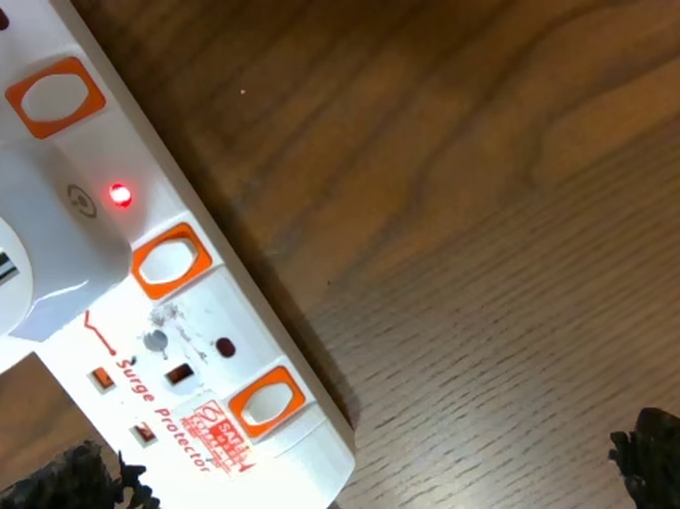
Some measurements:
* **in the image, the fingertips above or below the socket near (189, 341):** below
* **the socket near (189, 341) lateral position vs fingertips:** left 49mm
